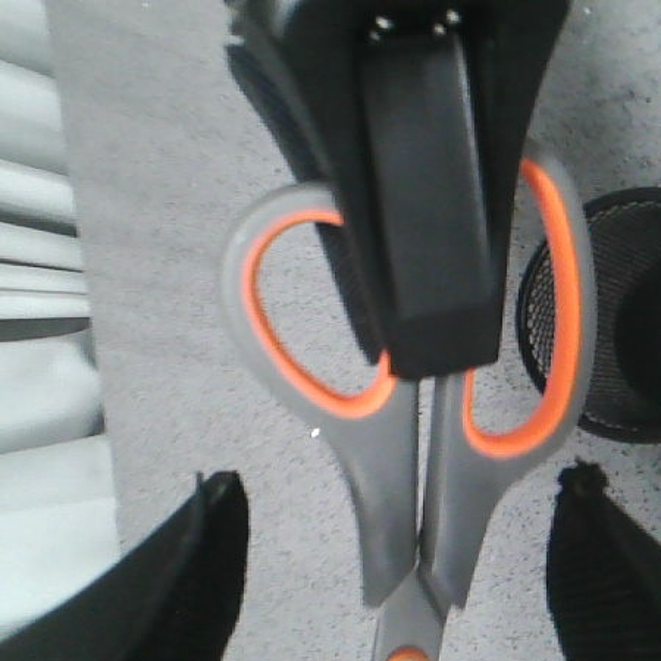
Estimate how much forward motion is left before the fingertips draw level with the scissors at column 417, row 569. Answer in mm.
~13 millimetres
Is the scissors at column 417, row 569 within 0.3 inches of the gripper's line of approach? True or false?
false
